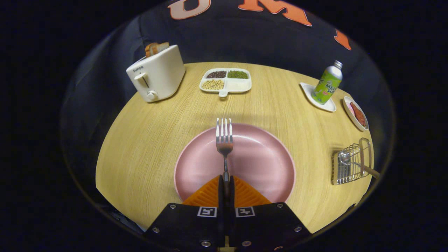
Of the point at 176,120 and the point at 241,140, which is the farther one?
the point at 176,120

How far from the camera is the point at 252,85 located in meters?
0.341

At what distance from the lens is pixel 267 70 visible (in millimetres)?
413

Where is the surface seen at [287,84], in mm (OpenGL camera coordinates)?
(229, 198, -351)

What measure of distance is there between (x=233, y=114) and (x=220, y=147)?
139 millimetres

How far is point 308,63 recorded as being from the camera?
374 mm

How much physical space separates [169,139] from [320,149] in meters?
0.362

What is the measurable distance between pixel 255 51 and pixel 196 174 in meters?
0.631

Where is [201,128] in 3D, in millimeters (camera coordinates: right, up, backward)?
(-56, 4, -253)

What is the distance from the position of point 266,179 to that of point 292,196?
0.074 m

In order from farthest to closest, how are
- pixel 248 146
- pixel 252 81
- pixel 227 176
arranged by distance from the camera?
1. pixel 252 81
2. pixel 248 146
3. pixel 227 176

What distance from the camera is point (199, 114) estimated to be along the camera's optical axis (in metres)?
0.279

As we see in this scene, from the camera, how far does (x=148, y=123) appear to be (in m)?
0.271

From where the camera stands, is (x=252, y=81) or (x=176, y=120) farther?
(x=252, y=81)

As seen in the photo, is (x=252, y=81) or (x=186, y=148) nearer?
(x=186, y=148)

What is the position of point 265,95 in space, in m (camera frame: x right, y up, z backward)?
(0.115, 0.117, -0.311)

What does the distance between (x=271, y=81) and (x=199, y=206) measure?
44.1 cm

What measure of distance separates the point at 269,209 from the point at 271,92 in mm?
348

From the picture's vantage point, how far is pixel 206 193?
98 mm

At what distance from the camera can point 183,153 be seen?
0.187 metres

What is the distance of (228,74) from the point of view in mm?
354

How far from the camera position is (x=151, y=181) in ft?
0.601

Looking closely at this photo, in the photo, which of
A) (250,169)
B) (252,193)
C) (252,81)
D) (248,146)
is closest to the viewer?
(252,193)
